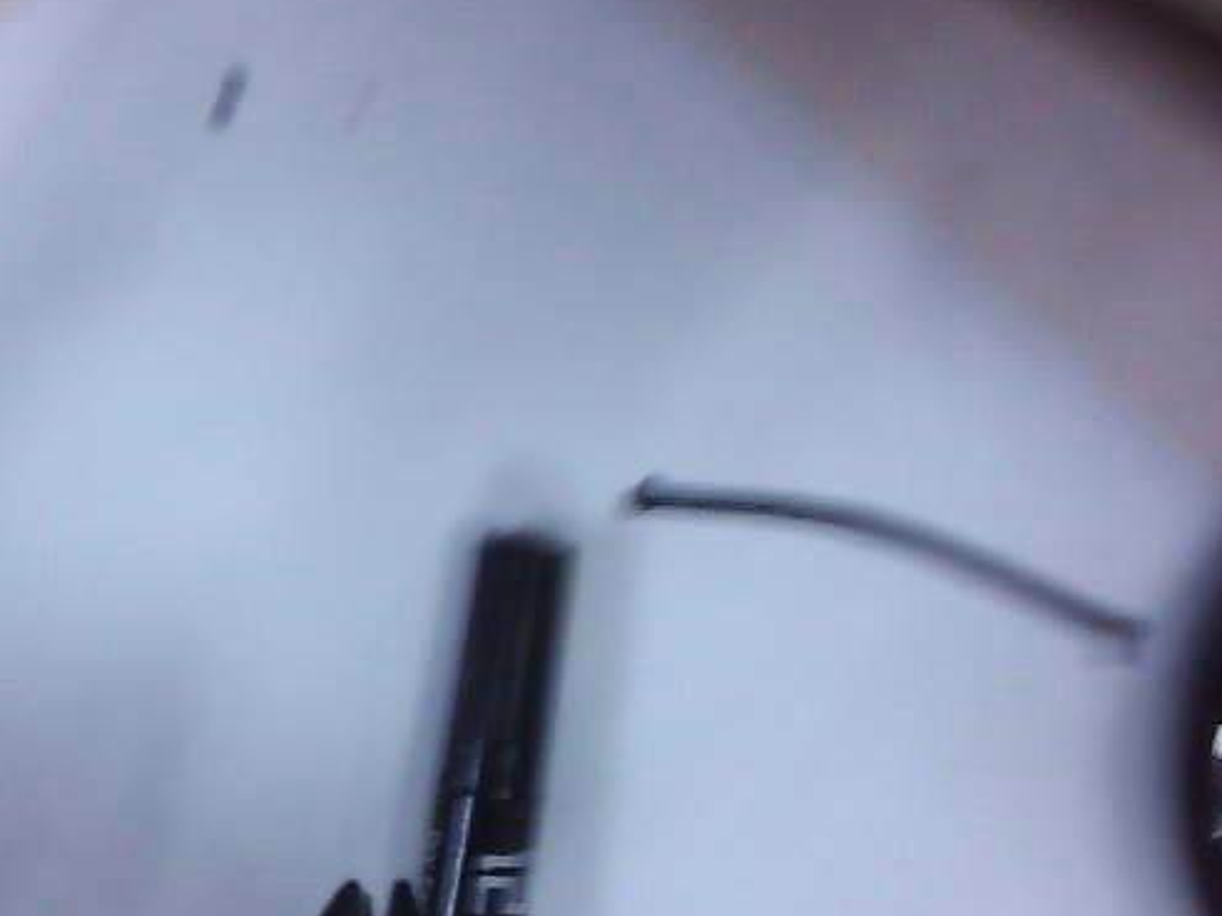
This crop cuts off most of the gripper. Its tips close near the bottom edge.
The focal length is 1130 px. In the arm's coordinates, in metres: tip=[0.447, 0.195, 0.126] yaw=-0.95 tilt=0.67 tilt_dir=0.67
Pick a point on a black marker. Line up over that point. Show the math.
Black marker: at (489, 790)
Spot straight below the gripper: (455, 761)
Error right in the picture ~ 0.005 m
Error up in the picture ~ -0.005 m
Picture right, in the arm's axes = (cos(yaw), sin(yaw)) = (cos(-0.95), sin(-0.95)) = (0.582, -0.813)
Picture up, in the arm's axes = (-sin(yaw), cos(yaw)) = (0.813, 0.582)
Move = error right * picture right + error up * picture up = 0.005 * (0.582, -0.813) + (-0.005) * (0.813, 0.582) = (-0.001, -0.007) m
Target = tip + move = (0.447, 0.195) + (-0.001, -0.007) = (0.446, 0.188) m
Distance to move = sqrt((-0.001)**2 + (-0.007)**2) = 0.007 m
Lined up already (within 0.02 m)? 0.007 < 0.02, so yes
